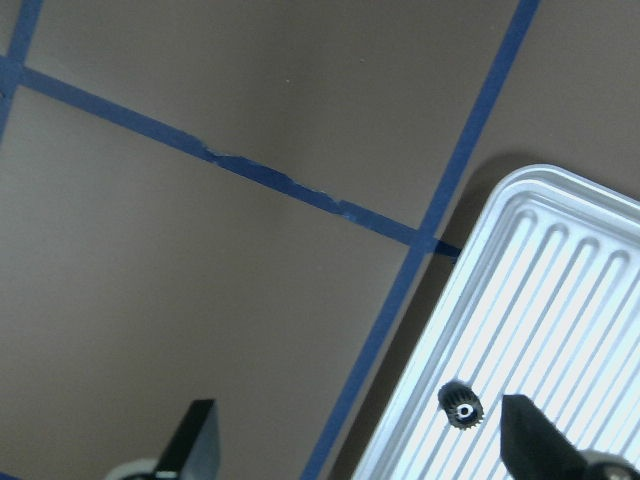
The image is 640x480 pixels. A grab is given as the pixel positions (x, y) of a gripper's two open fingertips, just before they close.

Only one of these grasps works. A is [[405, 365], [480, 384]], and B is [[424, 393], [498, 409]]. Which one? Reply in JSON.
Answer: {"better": "B", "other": "slips"}

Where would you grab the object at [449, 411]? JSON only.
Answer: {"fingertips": [[428, 420], [494, 388]]}

